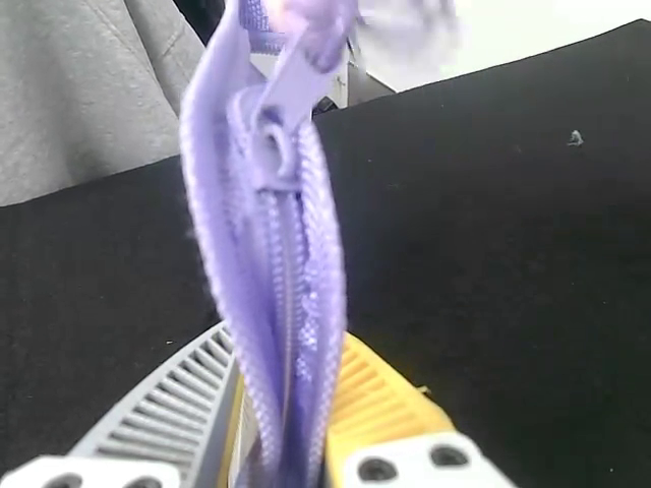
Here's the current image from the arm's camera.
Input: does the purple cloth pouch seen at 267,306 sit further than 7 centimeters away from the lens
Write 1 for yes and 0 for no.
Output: 1
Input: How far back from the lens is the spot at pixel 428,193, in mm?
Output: The camera sees the spot at pixel 428,193 at a depth of 402 millimeters.
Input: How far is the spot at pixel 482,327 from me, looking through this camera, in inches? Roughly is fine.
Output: From the lens, the spot at pixel 482,327 is about 12 inches away.
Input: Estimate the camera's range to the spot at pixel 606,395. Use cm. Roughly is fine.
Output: The spot at pixel 606,395 lies at roughly 26 centimeters from the camera.
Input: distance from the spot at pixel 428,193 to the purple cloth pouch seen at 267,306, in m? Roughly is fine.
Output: As the crow flies, the spot at pixel 428,193 to the purple cloth pouch seen at 267,306 is 0.34 meters.
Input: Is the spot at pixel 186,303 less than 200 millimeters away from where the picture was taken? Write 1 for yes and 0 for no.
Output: 0
